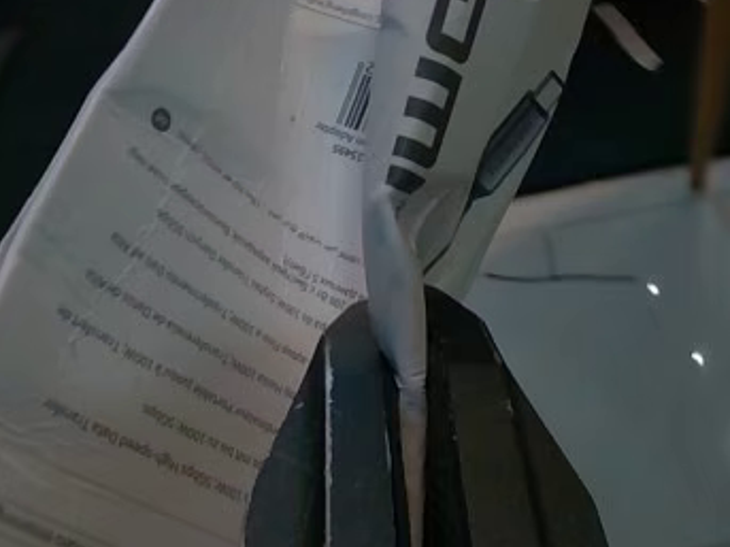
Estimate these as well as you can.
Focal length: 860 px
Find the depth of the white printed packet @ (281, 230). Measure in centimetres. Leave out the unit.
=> 12.4
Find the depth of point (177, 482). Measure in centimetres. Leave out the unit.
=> 10.8
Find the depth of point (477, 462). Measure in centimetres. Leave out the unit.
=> 7.3
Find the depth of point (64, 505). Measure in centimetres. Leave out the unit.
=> 10.1
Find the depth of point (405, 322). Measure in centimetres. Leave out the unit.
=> 8.2
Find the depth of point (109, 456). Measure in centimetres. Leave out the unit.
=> 10.4
